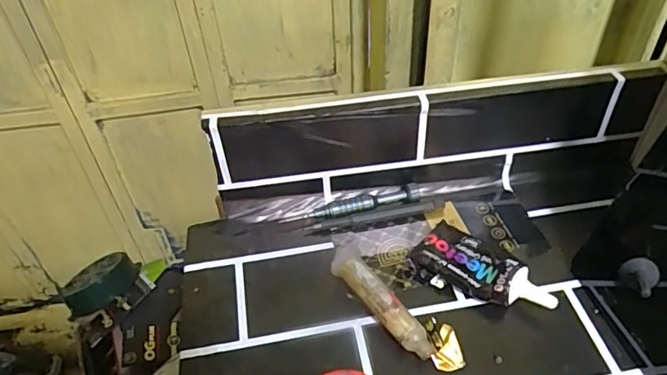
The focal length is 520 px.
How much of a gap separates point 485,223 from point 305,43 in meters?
0.640

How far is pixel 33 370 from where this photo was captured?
3.456 feet

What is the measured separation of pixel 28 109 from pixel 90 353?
493mm

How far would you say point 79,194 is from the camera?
108.7 cm

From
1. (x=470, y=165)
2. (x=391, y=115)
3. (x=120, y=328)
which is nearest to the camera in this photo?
(x=391, y=115)

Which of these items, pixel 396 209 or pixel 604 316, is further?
pixel 396 209

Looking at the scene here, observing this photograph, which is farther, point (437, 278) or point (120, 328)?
point (120, 328)

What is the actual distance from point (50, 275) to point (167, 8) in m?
0.705

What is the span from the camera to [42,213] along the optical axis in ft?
3.633

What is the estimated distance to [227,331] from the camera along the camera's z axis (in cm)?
34.8

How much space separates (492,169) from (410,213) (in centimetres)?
8.0

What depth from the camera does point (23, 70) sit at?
88.8 centimetres

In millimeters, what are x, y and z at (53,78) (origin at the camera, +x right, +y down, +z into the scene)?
(-472, -183, 913)

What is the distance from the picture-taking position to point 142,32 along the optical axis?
90.1cm

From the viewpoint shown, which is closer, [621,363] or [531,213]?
[621,363]

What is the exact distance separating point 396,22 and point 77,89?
1.832 ft

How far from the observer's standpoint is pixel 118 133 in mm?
1002

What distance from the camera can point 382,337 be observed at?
339 mm

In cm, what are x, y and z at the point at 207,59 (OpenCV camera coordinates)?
(-22.0, -22.5, 93.9)

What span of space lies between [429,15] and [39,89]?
66.0 centimetres

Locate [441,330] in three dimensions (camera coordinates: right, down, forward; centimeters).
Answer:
(7.1, 9.3, 33.6)

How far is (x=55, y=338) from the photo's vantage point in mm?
1143

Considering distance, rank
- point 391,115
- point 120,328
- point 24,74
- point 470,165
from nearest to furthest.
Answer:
point 391,115 < point 470,165 < point 24,74 < point 120,328
